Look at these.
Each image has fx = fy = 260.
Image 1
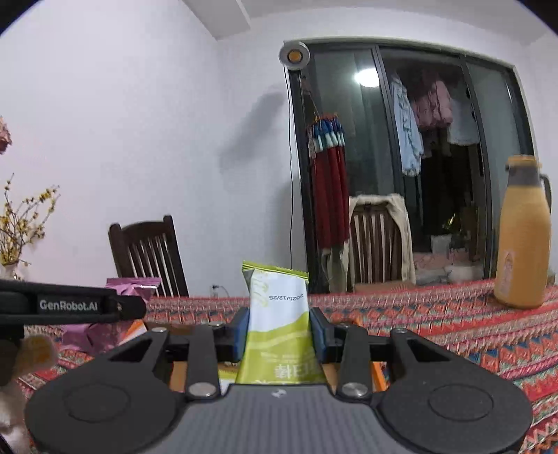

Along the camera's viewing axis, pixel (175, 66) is 1.15m out.
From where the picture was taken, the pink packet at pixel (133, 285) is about 0.19m away.
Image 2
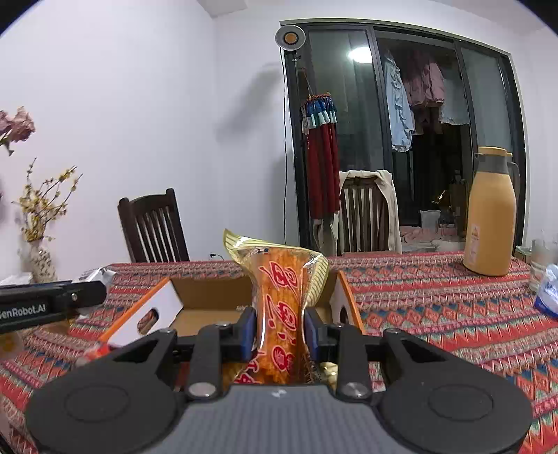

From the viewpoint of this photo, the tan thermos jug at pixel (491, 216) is 0.45m away.
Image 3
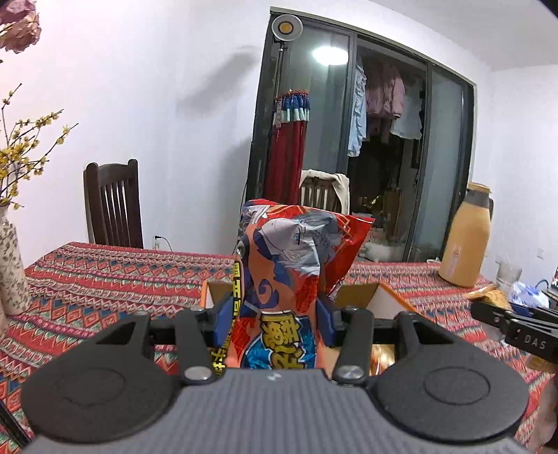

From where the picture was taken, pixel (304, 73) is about 1.87m away.
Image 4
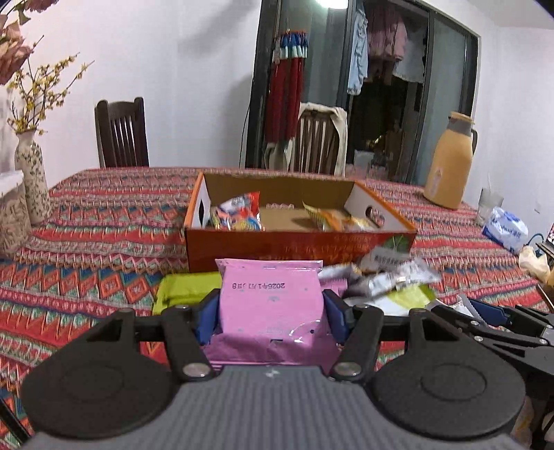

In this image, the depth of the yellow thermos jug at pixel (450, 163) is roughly 0.65m.
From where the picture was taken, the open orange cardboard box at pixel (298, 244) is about 0.31m away.
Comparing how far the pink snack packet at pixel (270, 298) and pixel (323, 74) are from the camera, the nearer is the pink snack packet at pixel (270, 298).
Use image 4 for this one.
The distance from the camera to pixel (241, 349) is 0.12m.
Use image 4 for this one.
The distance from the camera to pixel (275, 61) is 1.38m.
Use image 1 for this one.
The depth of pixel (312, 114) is 1.78m.
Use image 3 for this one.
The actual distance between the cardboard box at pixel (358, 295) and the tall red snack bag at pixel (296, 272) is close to 0.37m.
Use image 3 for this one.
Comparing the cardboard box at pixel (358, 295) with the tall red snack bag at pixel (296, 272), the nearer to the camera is the tall red snack bag.
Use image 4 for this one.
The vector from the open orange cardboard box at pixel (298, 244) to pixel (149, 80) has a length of 1.37m.
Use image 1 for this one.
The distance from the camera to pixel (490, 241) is 1.73m.
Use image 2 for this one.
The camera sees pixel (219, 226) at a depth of 1.92m.
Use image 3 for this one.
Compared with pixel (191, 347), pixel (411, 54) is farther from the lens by 1.76m.
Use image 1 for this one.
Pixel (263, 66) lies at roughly 1.67m from the camera.
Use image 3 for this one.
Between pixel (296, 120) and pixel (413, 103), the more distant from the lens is pixel (413, 103).
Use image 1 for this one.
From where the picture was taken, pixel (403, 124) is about 2.02m away.
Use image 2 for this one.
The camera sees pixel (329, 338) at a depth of 0.10m.
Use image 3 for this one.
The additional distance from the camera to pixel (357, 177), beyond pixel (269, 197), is 2.01m.
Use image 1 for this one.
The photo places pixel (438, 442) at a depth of 0.03m.
